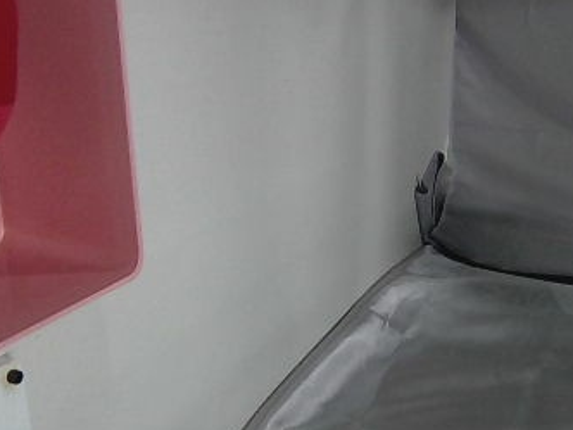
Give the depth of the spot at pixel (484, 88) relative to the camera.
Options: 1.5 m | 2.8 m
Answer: 1.5 m
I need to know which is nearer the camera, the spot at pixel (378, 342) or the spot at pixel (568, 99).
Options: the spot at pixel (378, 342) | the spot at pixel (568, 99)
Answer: the spot at pixel (378, 342)
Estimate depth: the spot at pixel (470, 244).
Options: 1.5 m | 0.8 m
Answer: 1.5 m
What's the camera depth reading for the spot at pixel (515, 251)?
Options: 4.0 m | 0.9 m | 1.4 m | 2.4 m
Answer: 1.4 m
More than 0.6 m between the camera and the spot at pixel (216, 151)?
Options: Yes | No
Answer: Yes
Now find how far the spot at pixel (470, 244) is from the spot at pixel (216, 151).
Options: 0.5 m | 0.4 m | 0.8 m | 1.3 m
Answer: 0.8 m
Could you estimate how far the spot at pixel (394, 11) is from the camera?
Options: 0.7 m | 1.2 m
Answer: 1.2 m
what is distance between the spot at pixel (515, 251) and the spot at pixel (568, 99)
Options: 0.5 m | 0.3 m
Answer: 0.3 m
